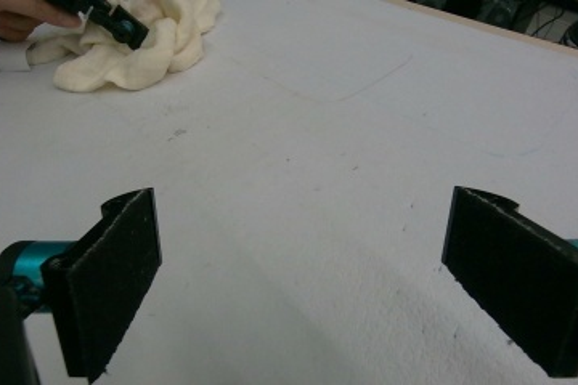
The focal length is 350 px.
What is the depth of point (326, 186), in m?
0.215
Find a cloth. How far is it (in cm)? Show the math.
Location: (179, 20)
Opposite edges: (29, 50), (202, 40)
Size in pixels = sqrt((202 - 29)^2 + (50 - 40)^2) = 173 px
True size: about 16.4 cm
Distance from the camera = focal length * true size / size in pixels = 350 * 16.4 / 173 = 33.2 cm
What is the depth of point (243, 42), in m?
0.361
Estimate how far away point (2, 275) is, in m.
0.066
